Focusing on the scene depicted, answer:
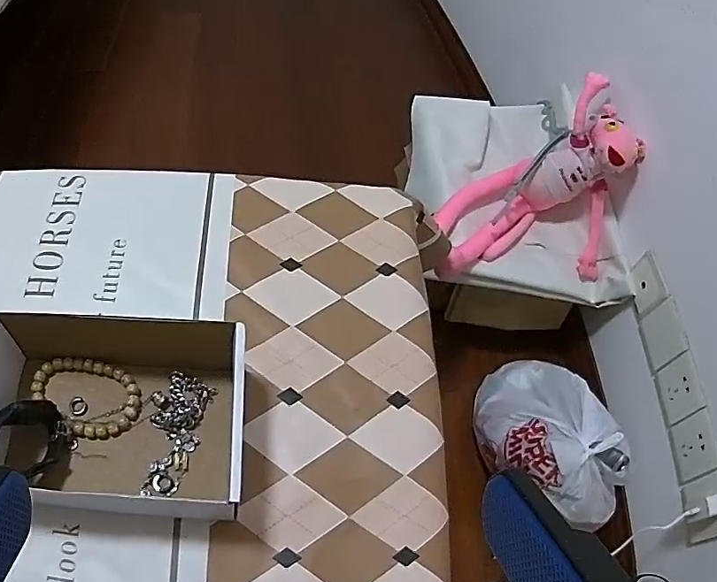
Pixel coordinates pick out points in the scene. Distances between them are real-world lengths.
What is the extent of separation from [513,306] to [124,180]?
2.124 feet

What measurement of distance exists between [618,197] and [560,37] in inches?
14.28

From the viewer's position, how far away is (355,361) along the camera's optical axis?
430 mm

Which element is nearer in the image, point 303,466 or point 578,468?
point 303,466

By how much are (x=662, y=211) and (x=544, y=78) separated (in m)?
0.451

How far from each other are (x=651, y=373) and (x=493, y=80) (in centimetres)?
84.1

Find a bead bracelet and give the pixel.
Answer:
(92,374)

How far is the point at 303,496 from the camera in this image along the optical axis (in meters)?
0.363

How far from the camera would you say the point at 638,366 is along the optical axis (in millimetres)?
808

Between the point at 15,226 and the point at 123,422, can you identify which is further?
the point at 15,226

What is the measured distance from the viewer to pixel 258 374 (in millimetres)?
407

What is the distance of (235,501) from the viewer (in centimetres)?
28.6

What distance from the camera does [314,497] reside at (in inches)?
14.37

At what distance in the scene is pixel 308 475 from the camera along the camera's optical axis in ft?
1.222

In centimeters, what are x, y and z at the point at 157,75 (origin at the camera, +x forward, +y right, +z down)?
(127.1, -50.0, -56.8)

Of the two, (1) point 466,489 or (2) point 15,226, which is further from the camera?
(1) point 466,489

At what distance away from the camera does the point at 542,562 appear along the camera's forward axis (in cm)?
8.6

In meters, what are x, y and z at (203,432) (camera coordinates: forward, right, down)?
(0.372, -0.110, 0.102)
